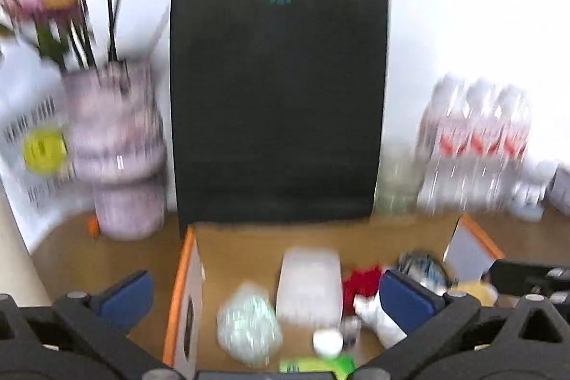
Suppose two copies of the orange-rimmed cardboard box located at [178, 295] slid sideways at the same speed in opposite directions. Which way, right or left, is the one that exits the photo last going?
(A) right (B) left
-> (A)
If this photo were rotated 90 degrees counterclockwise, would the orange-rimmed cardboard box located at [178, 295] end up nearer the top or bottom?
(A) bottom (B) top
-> (A)
